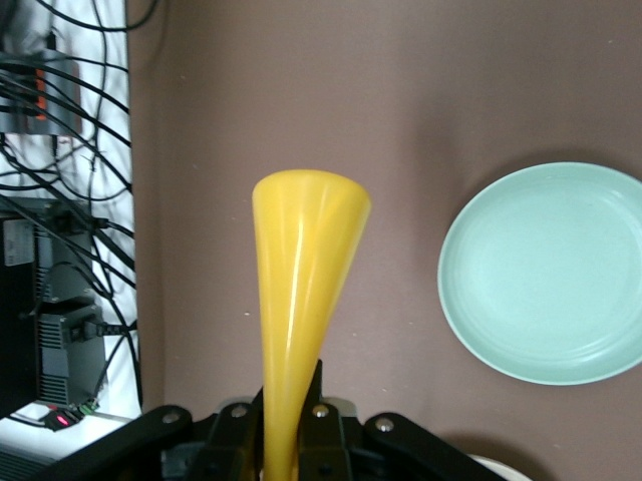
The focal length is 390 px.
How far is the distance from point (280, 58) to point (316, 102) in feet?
0.196

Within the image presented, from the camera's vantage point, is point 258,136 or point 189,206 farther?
point 189,206

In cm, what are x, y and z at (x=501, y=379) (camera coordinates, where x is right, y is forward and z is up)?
(17.8, 38.7, -13.8)

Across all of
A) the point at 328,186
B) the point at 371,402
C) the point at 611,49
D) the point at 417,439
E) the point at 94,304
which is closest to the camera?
the point at 417,439

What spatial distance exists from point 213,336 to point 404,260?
0.245 meters

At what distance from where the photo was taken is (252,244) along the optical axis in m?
0.435

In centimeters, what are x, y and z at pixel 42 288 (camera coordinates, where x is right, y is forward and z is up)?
(-32.7, 44.7, -5.4)

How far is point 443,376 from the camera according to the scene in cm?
40.2

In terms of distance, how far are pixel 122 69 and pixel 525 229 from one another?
46.7 cm

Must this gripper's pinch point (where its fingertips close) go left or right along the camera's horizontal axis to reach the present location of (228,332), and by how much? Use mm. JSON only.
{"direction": "left", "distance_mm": 102}

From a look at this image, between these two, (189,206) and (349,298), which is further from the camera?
(189,206)

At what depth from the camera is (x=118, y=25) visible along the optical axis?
440 millimetres

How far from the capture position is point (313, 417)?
4.53 inches

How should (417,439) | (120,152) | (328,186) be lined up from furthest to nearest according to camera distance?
1. (120,152)
2. (328,186)
3. (417,439)

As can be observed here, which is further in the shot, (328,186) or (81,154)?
(81,154)

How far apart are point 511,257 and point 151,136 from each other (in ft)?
1.340

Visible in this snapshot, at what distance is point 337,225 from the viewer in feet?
0.459

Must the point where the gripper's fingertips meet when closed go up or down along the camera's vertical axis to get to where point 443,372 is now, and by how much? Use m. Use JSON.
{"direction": "down", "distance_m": 0.076}

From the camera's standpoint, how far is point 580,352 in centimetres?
35.5

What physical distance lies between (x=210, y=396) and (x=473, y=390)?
30.9 cm

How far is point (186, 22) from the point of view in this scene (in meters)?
0.418

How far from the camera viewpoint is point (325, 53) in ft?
1.263

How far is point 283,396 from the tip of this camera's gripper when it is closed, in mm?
47

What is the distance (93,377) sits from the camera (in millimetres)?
500

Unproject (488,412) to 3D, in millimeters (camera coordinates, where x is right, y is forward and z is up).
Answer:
(169, 396, -175)

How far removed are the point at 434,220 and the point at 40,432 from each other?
636 mm

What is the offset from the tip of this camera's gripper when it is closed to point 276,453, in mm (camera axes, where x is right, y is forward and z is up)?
(-3, -50, -3)
